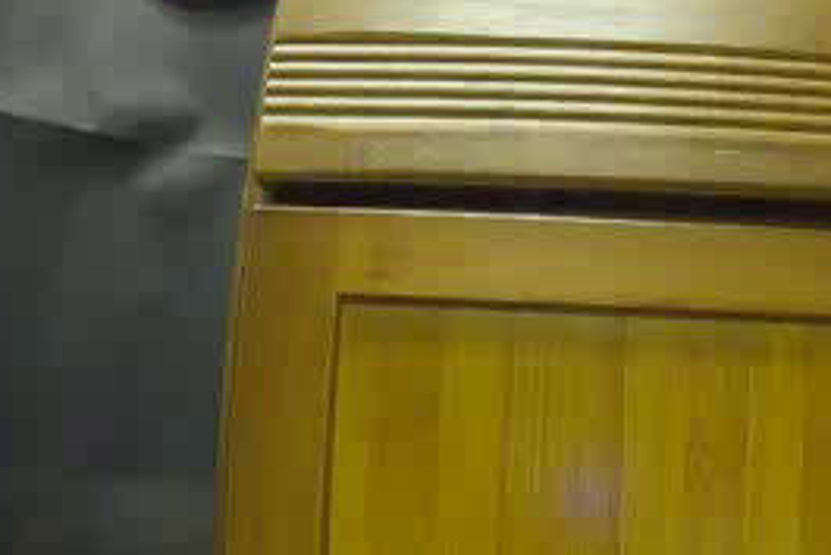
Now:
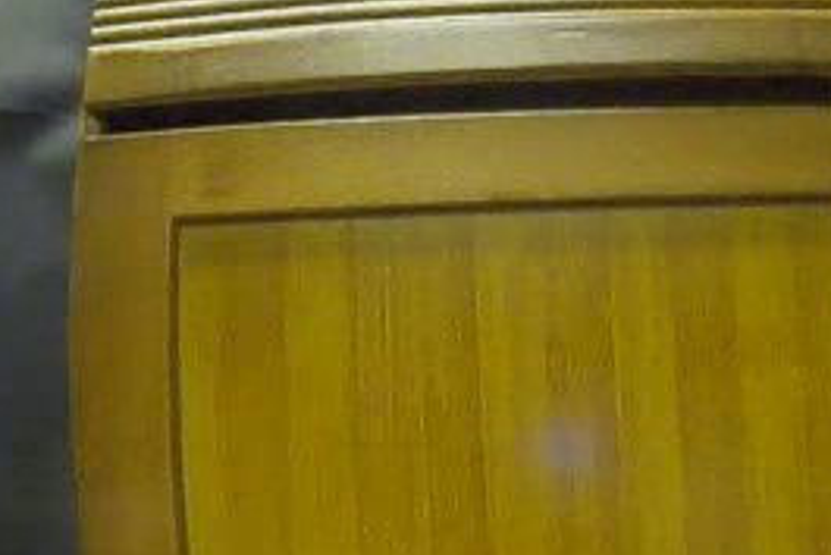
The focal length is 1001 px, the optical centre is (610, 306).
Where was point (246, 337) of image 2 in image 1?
[403, 415]
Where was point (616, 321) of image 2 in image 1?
[751, 426]
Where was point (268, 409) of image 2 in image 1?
[418, 484]
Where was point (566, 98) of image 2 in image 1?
[720, 211]
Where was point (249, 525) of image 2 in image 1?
out of view
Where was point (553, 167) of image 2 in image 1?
[706, 278]
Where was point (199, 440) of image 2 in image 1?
[348, 508]
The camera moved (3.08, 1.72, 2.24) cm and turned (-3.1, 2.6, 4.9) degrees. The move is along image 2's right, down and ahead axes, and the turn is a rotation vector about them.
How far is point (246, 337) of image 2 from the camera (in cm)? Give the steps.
Same point in image 1: (403, 415)
Lens distortion: too large to triangulate
Depth ≈ 27.3 cm
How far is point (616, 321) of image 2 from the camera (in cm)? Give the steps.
Same point in image 1: (751, 426)
Lens distortion: too large to triangulate
Depth ≈ 28.8 cm
